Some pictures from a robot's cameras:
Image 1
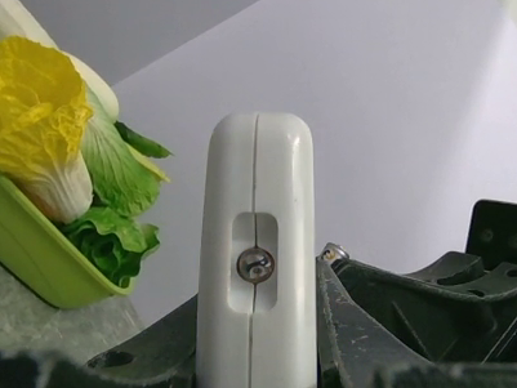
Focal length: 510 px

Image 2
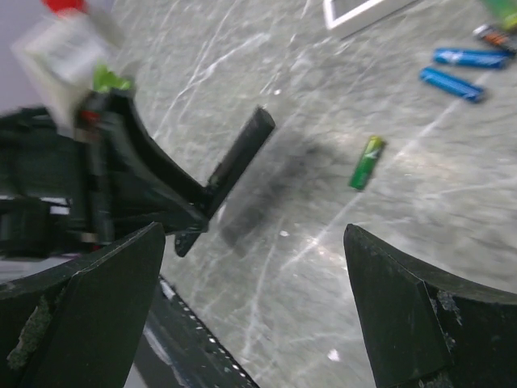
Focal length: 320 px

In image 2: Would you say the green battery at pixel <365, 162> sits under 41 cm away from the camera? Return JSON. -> {"answer": true}
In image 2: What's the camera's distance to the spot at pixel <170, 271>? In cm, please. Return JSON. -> {"answer_cm": 38.9}
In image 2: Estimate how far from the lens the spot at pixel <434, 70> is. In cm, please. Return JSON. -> {"answer_cm": 22.1}
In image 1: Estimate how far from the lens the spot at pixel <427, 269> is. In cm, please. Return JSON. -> {"answer_cm": 24.8}
